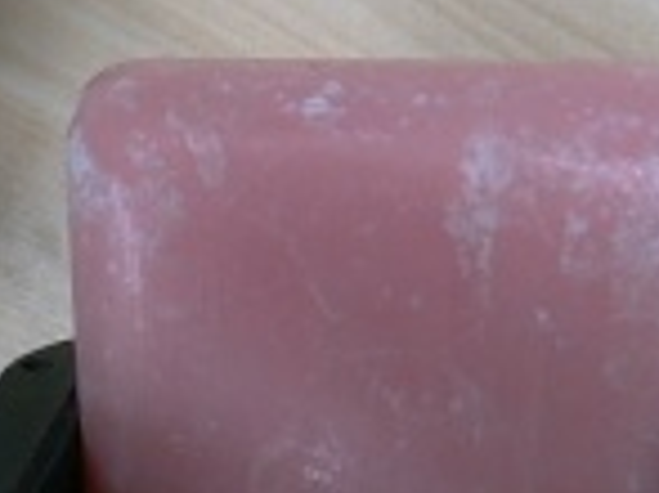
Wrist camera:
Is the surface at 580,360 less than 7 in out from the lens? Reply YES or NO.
YES

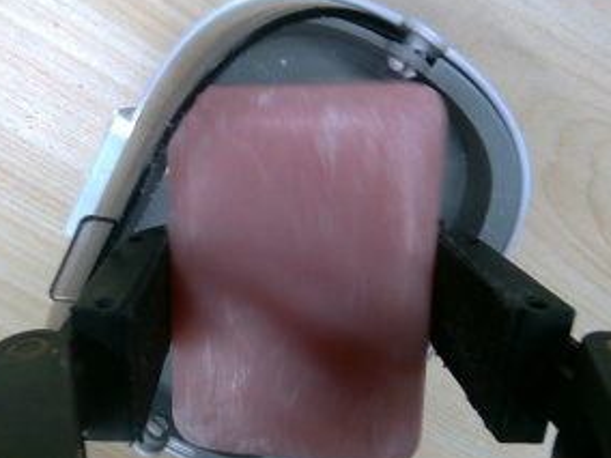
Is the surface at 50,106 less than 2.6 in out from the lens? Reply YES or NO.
NO

